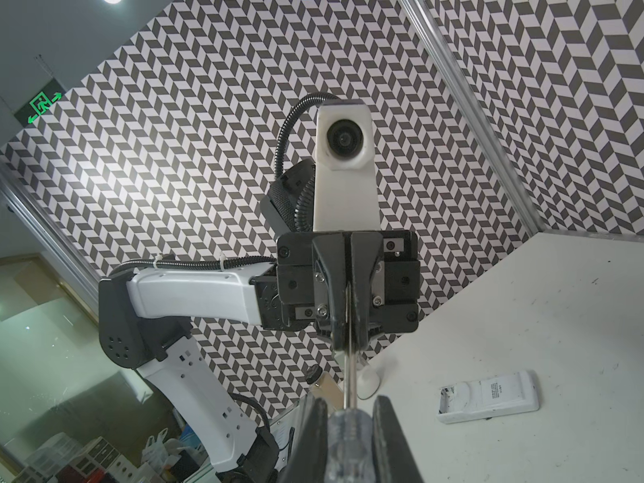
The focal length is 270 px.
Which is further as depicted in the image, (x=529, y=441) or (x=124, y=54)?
(x=124, y=54)

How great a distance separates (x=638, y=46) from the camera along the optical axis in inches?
12.56

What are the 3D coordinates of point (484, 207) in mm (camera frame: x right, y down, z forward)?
(442, -85, 697)

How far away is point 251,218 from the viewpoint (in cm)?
72.2

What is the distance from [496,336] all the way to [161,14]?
94.1 centimetres

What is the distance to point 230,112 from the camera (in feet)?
2.249

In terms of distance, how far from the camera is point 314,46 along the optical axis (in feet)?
2.139

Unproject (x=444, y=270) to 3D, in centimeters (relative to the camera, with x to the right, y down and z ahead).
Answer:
(34.9, 7.8, 73.1)

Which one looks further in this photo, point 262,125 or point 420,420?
point 262,125

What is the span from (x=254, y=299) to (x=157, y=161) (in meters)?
0.574

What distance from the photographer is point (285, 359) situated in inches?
29.43

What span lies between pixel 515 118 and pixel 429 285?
1.398 feet

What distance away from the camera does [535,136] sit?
1.757ft

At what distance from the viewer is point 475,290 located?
1.997ft

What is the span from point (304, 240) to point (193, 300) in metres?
0.238

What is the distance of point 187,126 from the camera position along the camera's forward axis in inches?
27.50

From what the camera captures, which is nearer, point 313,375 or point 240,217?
point 313,375
